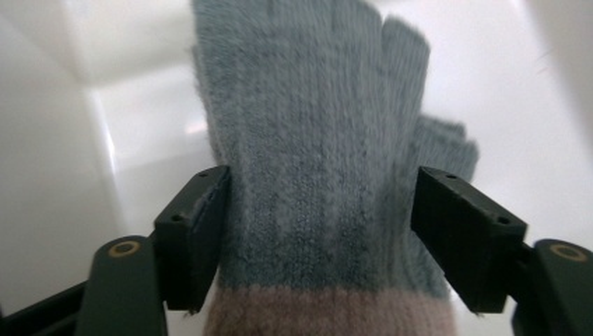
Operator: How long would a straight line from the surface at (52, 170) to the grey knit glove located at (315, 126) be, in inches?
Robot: 4.8in.
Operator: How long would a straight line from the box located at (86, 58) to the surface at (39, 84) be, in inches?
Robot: 0.9in.
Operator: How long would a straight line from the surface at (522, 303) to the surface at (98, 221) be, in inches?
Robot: 6.0in.
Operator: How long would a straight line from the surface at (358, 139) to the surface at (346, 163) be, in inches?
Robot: 0.4in.
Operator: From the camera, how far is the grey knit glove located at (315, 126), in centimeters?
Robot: 9.9cm.
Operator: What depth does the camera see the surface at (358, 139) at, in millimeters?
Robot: 101mm.
